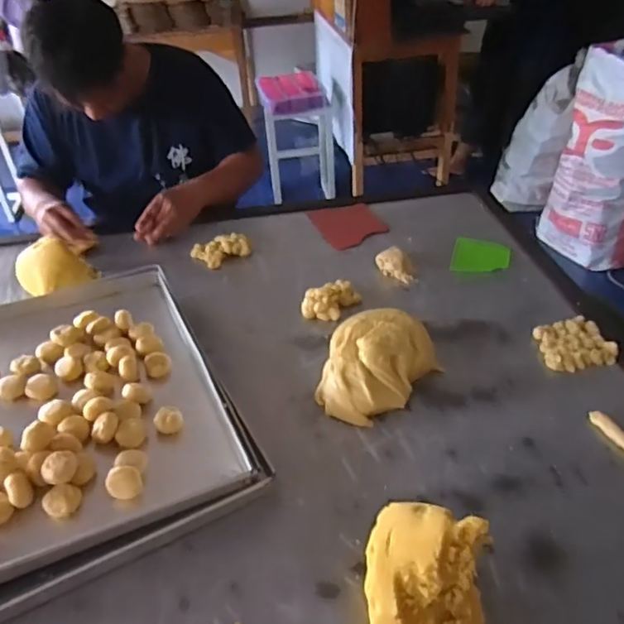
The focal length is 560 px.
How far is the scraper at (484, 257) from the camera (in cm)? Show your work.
Opposite edges: (452, 253), (509, 262)
Physical size ≈ 11.6 cm
Apparent size = sqrt((509 - 452)^2 + (262 - 253)^2) = 58 px
Distance = focal length * physical size / apparent size = 560 * 11.6 / 58 = 112.0 cm
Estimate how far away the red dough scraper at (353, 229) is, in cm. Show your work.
Opposite edges: (307, 212), (388, 230)
Physical size ≈ 18.2 cm
Apparent size = sqrt((388 - 307)^2 + (230 - 212)^2) = 83 px
Distance = focal length * physical size / apparent size = 560 * 18.2 / 83 = 122.8 cm
